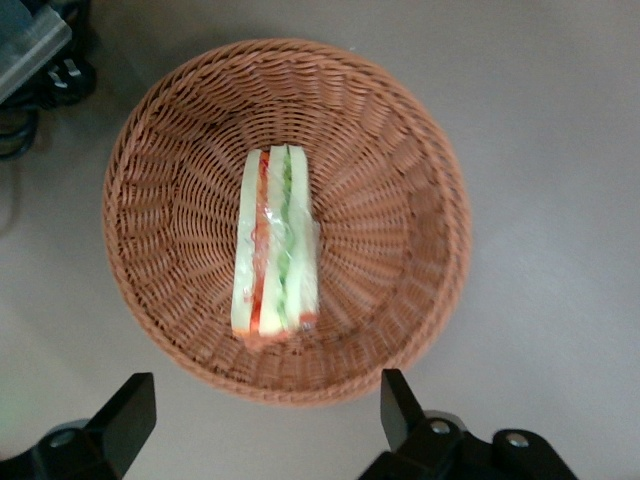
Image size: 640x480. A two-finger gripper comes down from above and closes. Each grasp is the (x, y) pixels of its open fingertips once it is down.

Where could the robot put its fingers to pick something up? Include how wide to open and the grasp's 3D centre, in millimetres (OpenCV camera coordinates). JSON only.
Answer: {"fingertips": [[226, 295], [324, 281]], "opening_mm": 69, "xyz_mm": [-33, 29, 262]}

